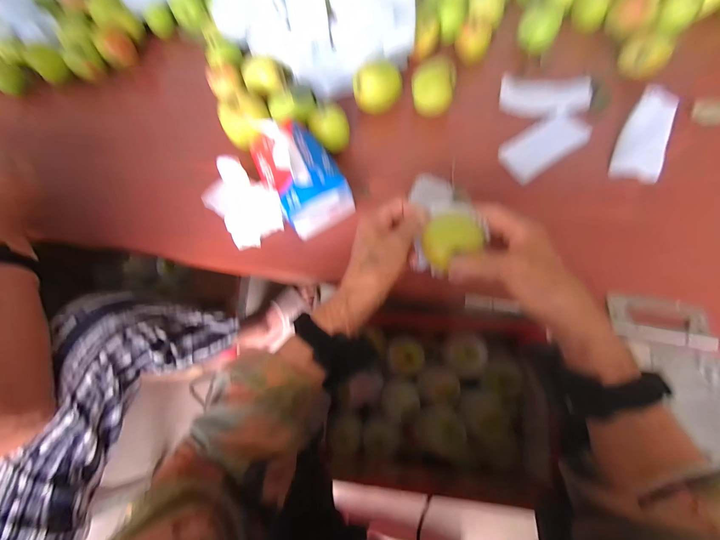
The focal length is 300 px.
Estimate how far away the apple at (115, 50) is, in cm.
59.3
